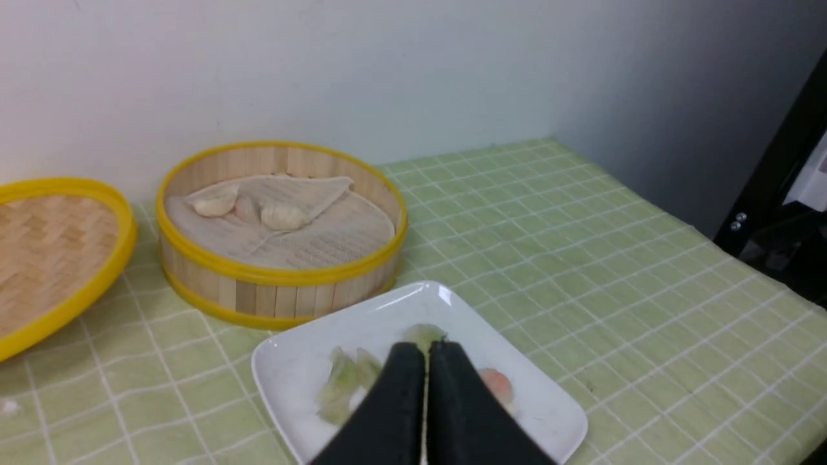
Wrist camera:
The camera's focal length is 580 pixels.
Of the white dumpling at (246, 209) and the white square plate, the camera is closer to the white square plate.
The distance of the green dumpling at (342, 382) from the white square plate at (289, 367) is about 5.4 cm.
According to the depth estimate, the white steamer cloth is 67.1 cm from the camera.
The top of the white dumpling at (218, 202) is 4.8 cm above the table.
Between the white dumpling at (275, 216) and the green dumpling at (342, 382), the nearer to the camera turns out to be the green dumpling.
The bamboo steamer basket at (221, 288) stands 6.4 cm high.
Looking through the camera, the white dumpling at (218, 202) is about 63.1 cm away.
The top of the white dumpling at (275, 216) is 4.9 cm above the table.
